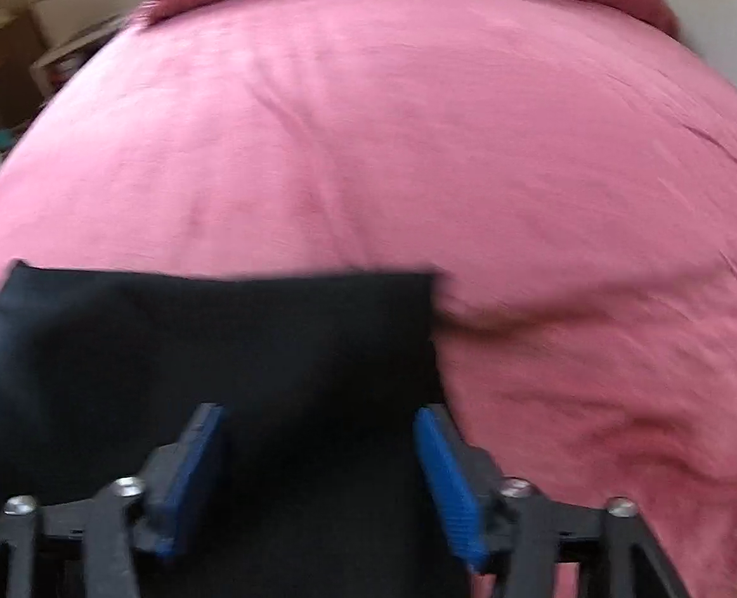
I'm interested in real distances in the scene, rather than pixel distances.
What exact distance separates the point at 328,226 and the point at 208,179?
0.120 meters

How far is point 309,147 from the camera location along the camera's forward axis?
0.308m

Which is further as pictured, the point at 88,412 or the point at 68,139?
the point at 68,139

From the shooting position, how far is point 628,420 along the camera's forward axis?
0.603ft

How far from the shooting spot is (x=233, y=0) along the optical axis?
2.356 ft

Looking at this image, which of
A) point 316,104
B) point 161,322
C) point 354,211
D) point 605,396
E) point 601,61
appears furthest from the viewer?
point 601,61

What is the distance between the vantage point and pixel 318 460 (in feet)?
0.458

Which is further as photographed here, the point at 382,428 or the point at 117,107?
the point at 117,107

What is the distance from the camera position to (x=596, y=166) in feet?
0.981

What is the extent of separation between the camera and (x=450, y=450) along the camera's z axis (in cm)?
9.6

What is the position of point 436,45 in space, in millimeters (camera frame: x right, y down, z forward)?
(102, -342, 446)

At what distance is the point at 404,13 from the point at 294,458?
69.2cm

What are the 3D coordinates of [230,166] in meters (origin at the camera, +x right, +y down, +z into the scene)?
(-0.113, -0.111, 0.299)

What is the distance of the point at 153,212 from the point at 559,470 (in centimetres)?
33.1

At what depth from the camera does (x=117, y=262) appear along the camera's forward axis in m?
0.246

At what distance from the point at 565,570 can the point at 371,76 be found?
1.503ft

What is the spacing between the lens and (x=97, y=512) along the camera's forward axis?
55 millimetres

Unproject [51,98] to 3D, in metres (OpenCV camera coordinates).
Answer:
(-1.358, -0.911, 1.124)

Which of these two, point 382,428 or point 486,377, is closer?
point 382,428

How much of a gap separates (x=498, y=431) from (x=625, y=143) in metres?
0.338

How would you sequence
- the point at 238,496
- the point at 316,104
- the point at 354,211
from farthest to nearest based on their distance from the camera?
the point at 316,104 > the point at 354,211 > the point at 238,496

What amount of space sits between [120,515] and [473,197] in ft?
0.899

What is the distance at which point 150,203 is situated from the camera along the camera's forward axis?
281 mm
